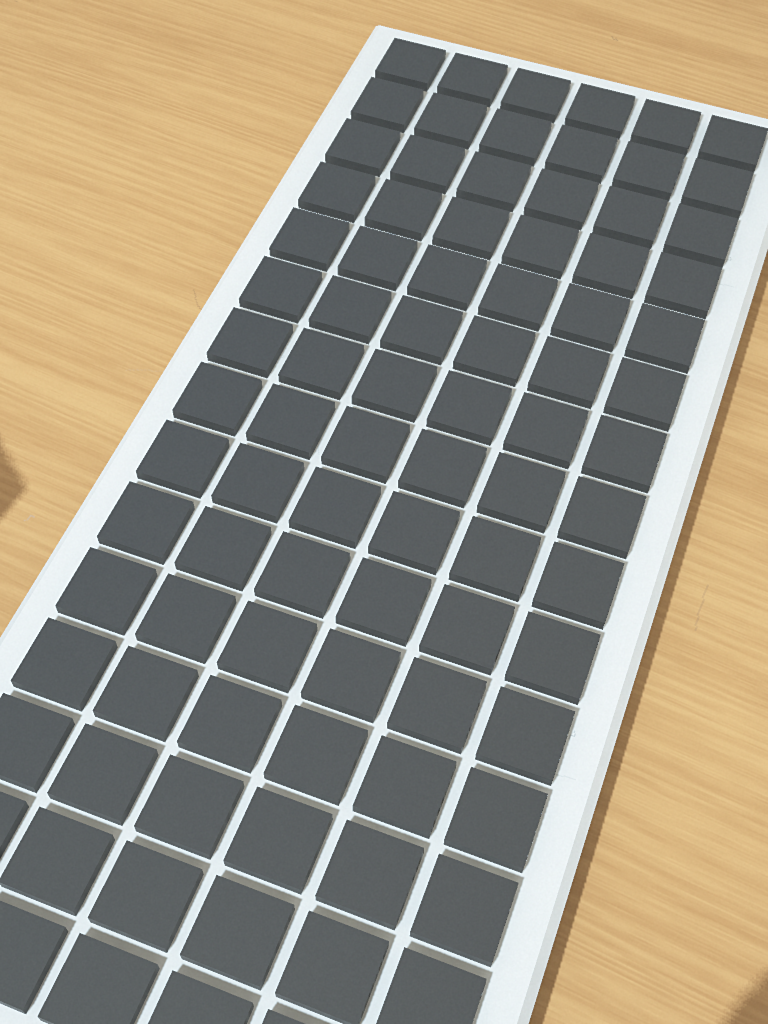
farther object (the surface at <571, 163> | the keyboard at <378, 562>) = the surface at <571, 163>
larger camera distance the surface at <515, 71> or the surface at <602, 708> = the surface at <515, 71>
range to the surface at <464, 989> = 24.3 centimeters
